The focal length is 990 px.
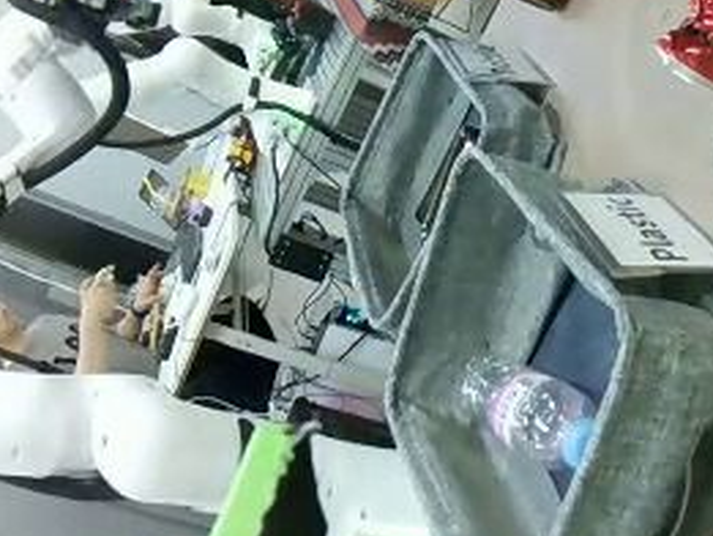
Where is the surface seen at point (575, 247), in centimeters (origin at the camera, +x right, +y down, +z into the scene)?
(11.3, -1.0, 50.8)

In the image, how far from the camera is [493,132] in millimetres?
778

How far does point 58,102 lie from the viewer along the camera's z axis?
1.180 m

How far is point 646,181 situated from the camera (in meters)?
0.665

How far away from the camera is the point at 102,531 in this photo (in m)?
4.226

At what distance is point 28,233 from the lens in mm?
4623

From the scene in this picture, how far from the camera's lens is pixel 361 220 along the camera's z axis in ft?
3.419

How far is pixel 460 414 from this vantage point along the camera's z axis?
751mm

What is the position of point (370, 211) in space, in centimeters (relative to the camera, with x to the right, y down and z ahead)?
(1.4, -6.0, 106.9)

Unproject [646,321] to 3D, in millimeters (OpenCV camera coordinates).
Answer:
(131, 26, 440)

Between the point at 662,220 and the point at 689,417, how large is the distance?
0.168m

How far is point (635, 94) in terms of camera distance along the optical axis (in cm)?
71.1

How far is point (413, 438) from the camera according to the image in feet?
2.327
